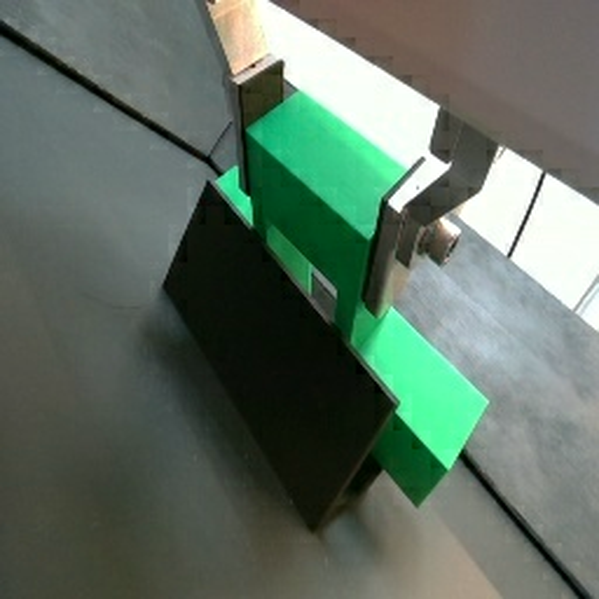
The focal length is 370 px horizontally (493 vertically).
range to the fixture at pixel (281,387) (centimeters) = 15
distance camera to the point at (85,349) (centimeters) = 13
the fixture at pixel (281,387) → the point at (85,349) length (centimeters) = 7
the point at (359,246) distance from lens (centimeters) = 12
